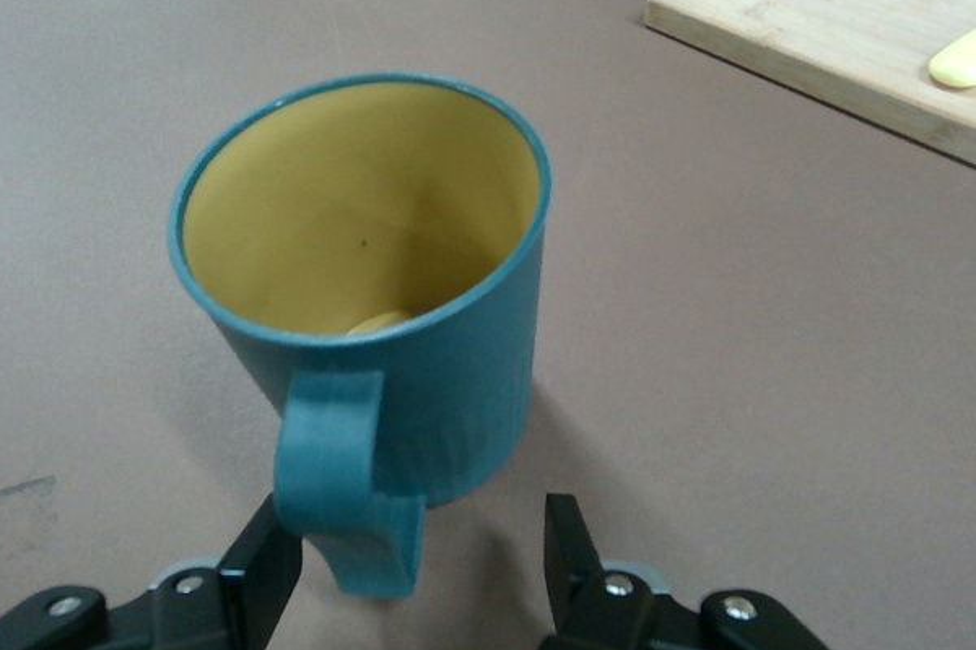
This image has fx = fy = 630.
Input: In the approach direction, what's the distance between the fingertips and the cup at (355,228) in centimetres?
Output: Around 3.1 centimeters.
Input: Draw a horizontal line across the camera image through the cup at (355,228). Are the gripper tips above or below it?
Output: Below.
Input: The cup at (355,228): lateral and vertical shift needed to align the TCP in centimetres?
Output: Left 2.1 centimeters, up 8.3 centimeters.
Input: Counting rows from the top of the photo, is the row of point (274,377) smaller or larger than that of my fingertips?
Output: Smaller.
